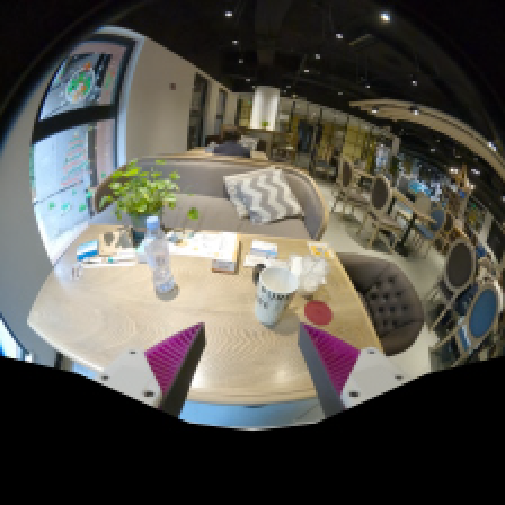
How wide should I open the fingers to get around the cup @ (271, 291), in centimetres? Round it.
8
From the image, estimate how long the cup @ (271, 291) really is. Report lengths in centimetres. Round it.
13
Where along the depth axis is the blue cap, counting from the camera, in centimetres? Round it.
40
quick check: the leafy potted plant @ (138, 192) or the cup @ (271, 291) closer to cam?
cup
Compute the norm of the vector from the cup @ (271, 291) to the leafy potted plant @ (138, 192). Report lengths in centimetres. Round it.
55
